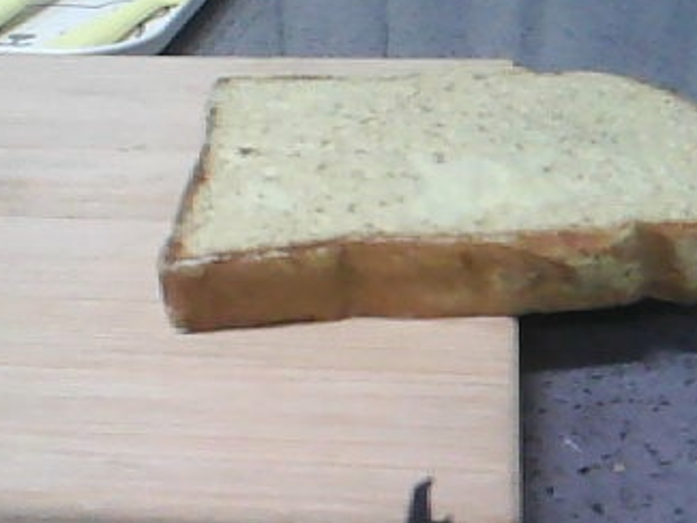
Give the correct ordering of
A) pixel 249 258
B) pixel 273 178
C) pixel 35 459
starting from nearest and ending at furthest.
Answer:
pixel 35 459 < pixel 249 258 < pixel 273 178

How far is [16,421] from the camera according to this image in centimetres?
21.0

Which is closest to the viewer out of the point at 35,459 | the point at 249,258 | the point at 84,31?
the point at 35,459

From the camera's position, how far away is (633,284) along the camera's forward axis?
23.8cm

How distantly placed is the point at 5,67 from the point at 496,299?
0.772ft

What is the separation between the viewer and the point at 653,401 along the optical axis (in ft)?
0.768

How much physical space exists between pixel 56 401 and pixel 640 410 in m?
0.125

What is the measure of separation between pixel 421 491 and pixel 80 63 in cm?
26.8

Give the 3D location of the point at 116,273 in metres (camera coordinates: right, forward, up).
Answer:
(-0.057, 0.263, -0.003)

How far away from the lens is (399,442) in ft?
0.657

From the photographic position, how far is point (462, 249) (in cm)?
23.3

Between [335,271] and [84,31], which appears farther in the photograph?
[84,31]

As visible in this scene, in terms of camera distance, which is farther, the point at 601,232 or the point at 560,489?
the point at 601,232

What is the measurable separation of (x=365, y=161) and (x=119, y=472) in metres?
0.113

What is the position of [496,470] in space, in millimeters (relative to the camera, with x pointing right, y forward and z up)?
(27, 192, -39)

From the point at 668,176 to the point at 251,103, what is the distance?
0.122 meters

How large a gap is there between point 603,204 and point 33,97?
0.210 metres

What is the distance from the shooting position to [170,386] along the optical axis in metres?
0.219

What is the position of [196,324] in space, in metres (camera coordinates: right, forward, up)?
(-0.034, 0.235, -0.014)

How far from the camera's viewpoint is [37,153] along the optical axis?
32.6 centimetres

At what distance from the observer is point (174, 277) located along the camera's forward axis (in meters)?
0.228

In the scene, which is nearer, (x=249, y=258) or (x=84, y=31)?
(x=249, y=258)

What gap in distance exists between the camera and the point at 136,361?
22.8cm
